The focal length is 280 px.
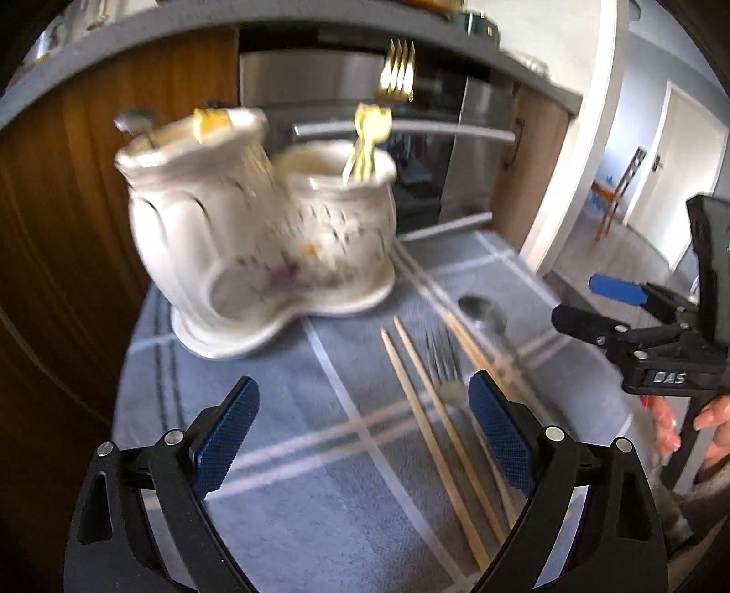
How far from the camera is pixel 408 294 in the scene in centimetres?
25.3

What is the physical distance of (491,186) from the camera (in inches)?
24.68

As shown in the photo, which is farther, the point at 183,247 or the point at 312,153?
the point at 312,153

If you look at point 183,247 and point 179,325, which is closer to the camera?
point 183,247

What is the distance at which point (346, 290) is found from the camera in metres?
0.196

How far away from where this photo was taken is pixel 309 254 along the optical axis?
0.160 metres

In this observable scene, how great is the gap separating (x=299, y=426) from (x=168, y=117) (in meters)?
0.334

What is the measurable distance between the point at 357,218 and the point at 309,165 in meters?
0.062

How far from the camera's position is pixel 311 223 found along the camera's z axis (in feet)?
0.492

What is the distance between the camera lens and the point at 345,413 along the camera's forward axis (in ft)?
0.566

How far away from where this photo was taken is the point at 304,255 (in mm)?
159

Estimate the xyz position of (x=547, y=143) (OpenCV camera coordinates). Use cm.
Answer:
(61.4, -53.5, 68.8)

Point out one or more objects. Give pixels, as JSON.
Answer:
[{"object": "wooden chair", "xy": [615, 192]}, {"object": "doorway", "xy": [675, 178]}]

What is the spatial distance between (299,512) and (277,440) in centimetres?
4.8

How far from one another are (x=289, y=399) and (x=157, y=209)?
0.456 feet

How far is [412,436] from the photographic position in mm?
164

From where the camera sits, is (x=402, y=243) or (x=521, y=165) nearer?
(x=402, y=243)

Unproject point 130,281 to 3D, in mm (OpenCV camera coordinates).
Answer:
(-330, -28, 292)
